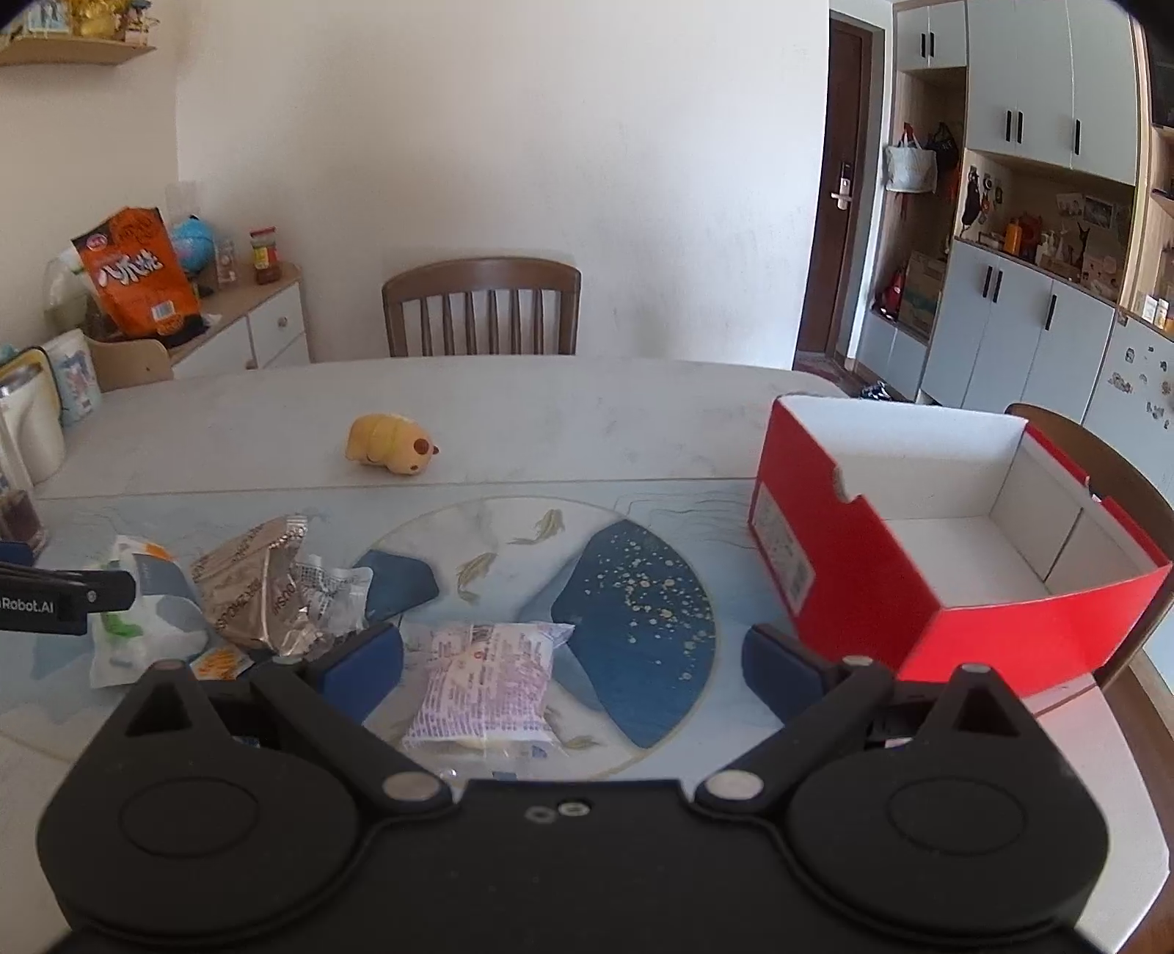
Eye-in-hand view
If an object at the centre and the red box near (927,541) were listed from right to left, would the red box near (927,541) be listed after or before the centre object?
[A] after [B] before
[B]
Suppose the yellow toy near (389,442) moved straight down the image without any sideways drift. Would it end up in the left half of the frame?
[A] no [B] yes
[B]
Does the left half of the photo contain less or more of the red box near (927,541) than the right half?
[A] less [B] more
[A]
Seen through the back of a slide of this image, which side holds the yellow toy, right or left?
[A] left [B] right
[B]
